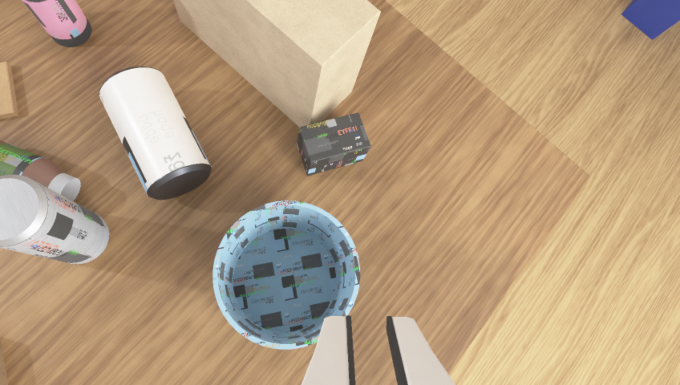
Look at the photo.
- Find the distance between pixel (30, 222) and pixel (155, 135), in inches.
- 5.2in
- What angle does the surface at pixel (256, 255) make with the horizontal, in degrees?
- 0 degrees
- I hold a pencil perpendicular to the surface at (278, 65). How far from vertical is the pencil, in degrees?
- 90 degrees
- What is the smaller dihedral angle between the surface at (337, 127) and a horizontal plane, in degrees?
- 0 degrees
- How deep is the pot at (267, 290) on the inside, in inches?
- 3.6in
